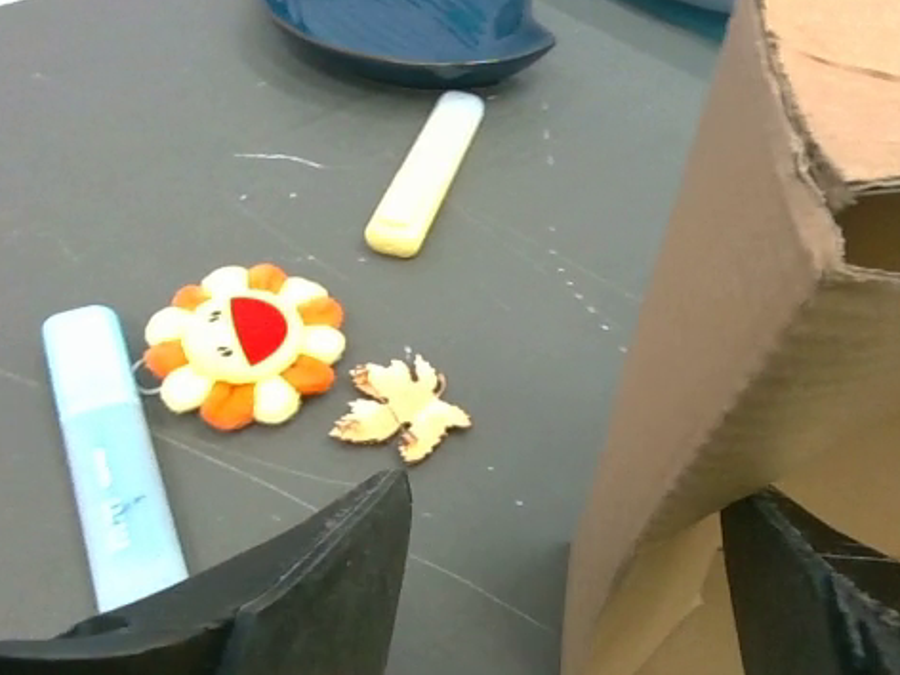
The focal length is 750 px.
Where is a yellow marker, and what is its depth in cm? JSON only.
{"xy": [424, 170], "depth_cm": 33.7}
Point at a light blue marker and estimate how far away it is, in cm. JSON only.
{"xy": [113, 458], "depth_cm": 22.7}
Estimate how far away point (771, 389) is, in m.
0.090
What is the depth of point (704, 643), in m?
0.229
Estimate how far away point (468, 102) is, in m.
0.376
